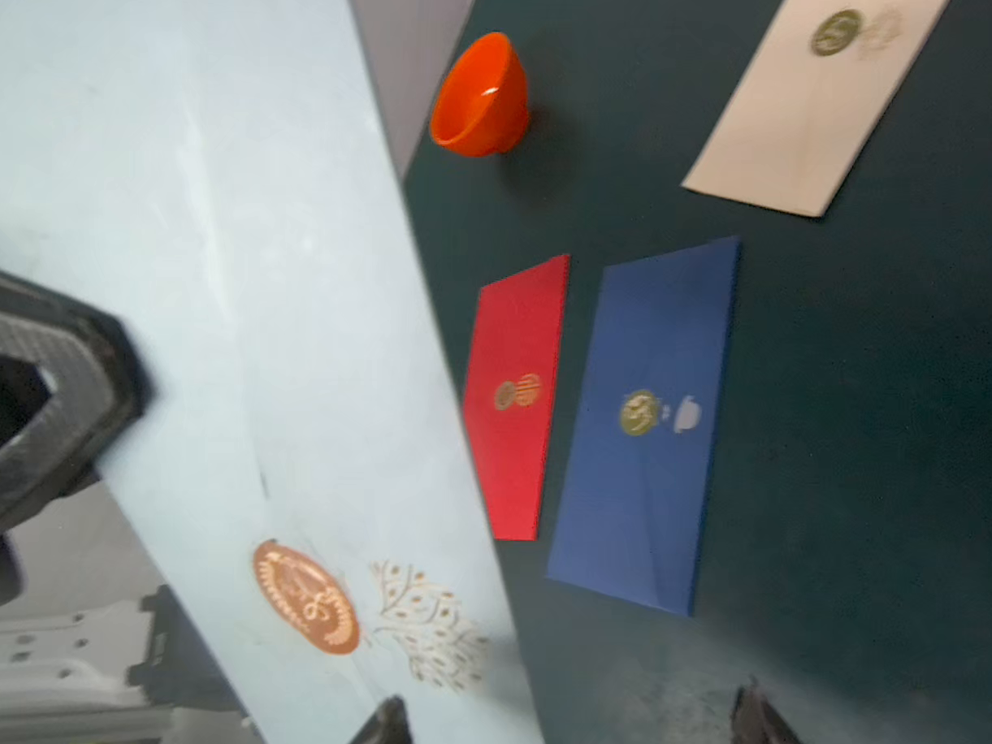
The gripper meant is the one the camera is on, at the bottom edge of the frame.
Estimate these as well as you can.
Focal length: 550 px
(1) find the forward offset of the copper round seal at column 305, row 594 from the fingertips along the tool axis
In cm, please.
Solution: Approximately 3.6 centimeters
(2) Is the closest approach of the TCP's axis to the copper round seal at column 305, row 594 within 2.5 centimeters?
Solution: No
